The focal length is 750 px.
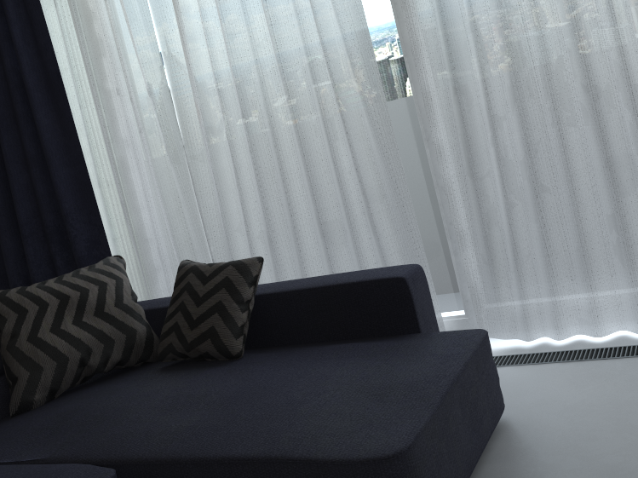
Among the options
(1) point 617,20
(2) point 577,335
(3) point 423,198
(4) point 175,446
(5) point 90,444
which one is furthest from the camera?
(3) point 423,198

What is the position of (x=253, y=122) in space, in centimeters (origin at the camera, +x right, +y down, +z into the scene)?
(-31, -54, 349)

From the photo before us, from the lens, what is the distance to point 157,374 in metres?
2.87

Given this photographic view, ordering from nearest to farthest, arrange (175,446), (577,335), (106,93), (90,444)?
(175,446) < (90,444) < (577,335) < (106,93)

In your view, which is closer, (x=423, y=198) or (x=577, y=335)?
(x=577, y=335)

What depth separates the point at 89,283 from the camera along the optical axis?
121 inches

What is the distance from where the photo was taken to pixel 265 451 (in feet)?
6.61

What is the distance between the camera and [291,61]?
334 cm

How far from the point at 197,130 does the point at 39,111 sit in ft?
3.04

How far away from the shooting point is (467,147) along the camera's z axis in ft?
9.73

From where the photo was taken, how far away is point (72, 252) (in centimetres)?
422

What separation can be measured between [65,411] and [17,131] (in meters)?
2.00

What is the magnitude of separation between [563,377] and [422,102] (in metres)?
1.24

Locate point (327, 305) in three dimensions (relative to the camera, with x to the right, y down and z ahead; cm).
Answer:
(3, 24, 279)

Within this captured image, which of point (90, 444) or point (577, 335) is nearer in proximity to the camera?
point (90, 444)

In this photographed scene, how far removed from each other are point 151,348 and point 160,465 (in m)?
0.97

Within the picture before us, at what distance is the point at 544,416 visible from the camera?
2466 mm

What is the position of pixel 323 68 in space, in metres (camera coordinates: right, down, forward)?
(0.02, -0.76, 3.30)

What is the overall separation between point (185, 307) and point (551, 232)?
4.73 feet

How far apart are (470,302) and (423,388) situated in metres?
1.24

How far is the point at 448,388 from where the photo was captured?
212cm

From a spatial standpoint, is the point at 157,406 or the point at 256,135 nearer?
the point at 157,406

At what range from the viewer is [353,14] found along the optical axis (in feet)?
10.3
